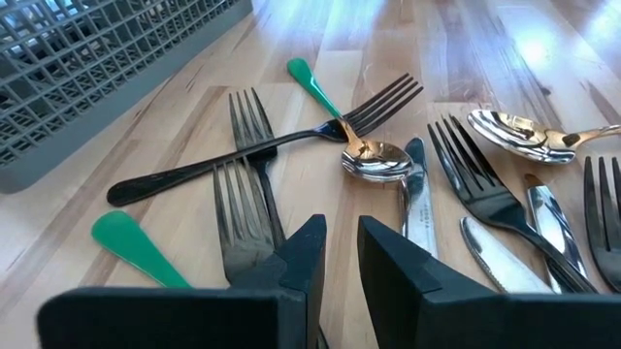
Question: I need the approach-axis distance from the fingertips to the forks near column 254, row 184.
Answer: 8.3 centimeters.

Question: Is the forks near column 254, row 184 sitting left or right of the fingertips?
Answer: Left.

